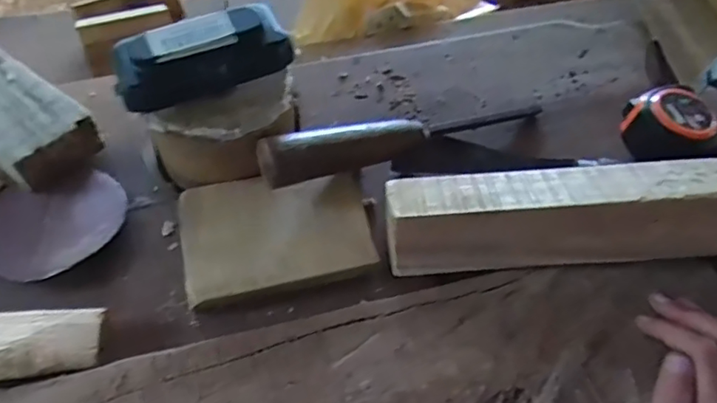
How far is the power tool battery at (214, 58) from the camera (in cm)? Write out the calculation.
Endpoints: (116, 84), (290, 34)
Actual size ≈ 11.2 cm
Apparent size = √((290 - 116)² + (84 - 34)²) = 181 px
Focal length ≈ 580 px
Depth = focal length × actual size / apparent size = 580 × 11.2 / 181 = 35.9 cm
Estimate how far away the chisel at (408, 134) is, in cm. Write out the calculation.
Endpoints: (259, 167), (537, 105)
Actual size ≈ 21.1 cm
Apparent size = √((537 - 259)² + (167 - 105)²) = 285 px
Depth = focal length × actual size / apparent size = 580 × 21.1 / 285 = 42.9 cm
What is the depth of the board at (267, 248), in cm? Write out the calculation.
Endpoints: (182, 252), (366, 214)
Actual size ≈ 12.5 cm
Apparent size = √((366 - 182)² + (252 - 214)²) = 188 px
Depth = focal length × actual size / apparent size = 580 × 12.5 / 188 = 38.6 cm
